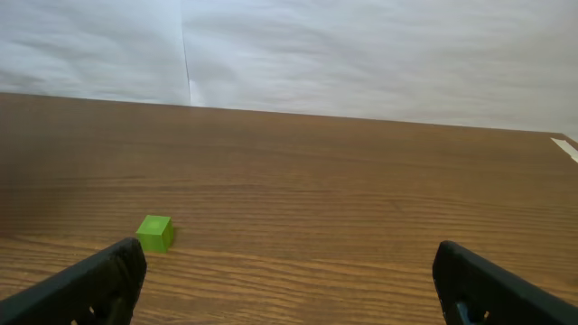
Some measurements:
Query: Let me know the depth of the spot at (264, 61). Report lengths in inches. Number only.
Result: 23.0
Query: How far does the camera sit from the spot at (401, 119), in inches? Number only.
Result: 25.0
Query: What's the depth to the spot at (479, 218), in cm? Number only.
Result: 38.5
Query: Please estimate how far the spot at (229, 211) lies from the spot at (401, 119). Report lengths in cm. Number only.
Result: 44.1
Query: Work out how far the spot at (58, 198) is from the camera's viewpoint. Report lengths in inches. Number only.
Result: 14.7
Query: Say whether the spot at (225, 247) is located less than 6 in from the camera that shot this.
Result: No.
